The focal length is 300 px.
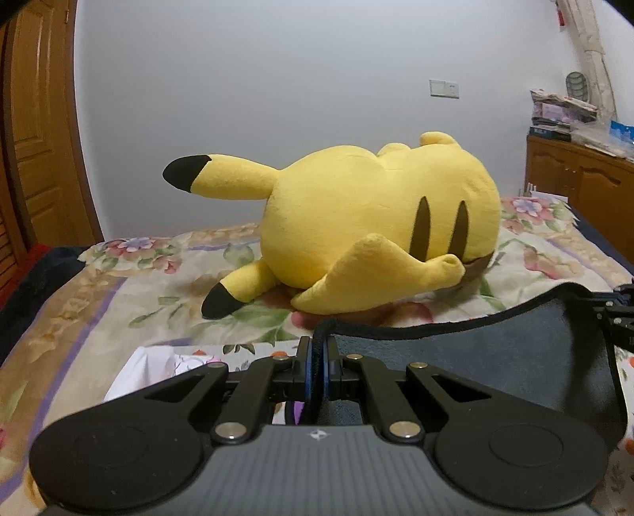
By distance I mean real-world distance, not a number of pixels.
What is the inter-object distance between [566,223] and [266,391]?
36.99 inches

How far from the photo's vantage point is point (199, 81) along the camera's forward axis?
3.672 feet

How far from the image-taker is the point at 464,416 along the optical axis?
0.061m

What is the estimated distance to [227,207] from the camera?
1443 mm

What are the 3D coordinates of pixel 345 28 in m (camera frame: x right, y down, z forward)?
(0.123, -1.188, 1.050)

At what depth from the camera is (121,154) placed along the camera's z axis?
1.232 metres

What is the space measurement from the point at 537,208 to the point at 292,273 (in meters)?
0.786

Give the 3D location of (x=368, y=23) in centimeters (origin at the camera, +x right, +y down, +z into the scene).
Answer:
(23.9, -122.8, 103.7)

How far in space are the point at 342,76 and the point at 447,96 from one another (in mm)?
558

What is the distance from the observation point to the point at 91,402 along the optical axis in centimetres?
26.5

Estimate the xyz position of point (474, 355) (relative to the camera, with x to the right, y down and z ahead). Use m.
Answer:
(0.124, 0.064, 0.207)

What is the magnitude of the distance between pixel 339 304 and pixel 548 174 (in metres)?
1.649

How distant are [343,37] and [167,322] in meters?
1.423

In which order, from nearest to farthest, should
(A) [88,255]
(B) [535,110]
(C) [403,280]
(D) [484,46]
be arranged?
(C) [403,280]
(A) [88,255]
(D) [484,46]
(B) [535,110]

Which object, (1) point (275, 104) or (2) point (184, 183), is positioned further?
(1) point (275, 104)

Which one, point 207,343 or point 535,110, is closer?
point 207,343

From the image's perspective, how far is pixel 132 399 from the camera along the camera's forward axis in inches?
2.51

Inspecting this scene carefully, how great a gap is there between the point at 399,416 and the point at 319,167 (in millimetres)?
373

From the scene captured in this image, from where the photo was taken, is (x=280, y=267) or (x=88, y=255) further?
(x=88, y=255)

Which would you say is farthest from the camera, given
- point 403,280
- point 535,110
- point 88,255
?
point 535,110

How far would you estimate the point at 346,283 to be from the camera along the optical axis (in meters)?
0.335

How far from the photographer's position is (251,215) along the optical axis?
1475 mm

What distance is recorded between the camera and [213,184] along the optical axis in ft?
1.212
